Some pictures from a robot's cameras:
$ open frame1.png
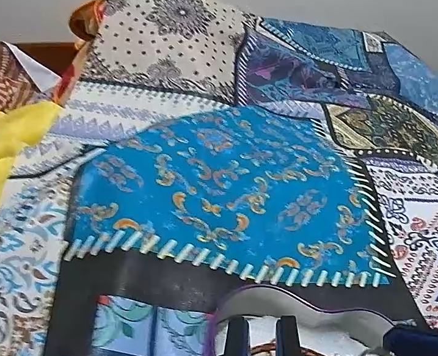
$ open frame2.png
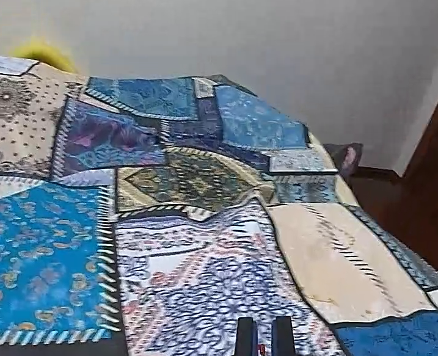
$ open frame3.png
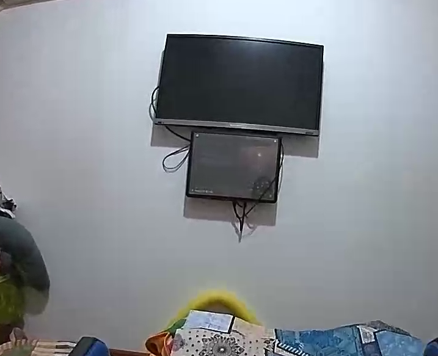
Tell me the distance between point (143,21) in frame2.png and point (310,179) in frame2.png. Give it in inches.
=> Approximately 41.5 inches.
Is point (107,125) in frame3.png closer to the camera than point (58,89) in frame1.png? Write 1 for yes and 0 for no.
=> 0
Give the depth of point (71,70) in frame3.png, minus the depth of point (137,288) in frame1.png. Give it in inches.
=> 63.0 inches.
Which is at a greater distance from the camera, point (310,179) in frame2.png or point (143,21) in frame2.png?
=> Point (143,21) in frame2.png.
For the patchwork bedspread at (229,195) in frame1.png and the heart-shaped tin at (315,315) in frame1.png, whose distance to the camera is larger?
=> The patchwork bedspread.
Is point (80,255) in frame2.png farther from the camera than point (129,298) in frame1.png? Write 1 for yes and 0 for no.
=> 1
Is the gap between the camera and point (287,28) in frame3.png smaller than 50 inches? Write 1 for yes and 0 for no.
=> 0
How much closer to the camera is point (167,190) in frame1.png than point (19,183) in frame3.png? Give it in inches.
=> 59.8 inches.
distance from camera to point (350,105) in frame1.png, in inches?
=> Approximately 18.7 inches.
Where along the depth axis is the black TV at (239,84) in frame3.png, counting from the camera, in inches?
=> Approximately 65.1 inches.
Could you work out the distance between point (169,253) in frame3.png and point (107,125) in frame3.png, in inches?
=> Approximately 26.7 inches.
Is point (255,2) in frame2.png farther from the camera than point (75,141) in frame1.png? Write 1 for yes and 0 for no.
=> 1
